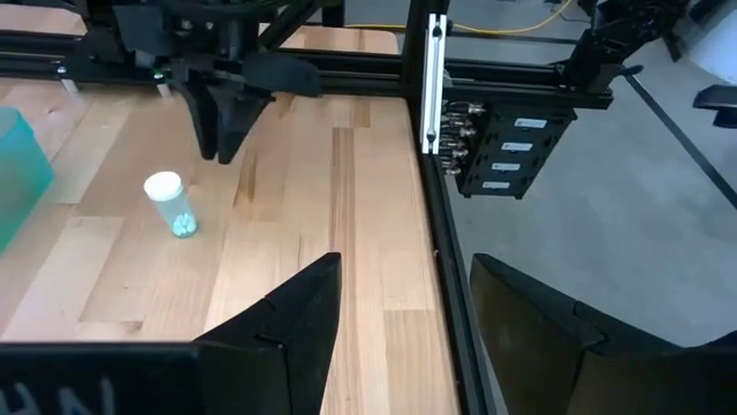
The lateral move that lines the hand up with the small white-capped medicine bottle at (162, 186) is 17.6 cm left.
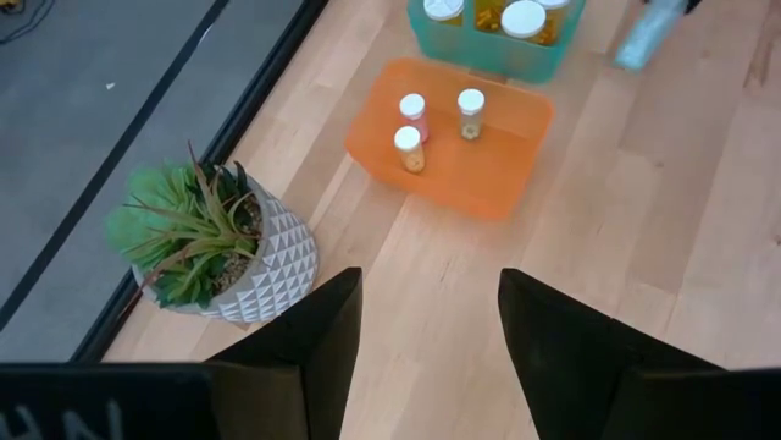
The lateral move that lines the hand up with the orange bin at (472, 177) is 7.7 cm right.
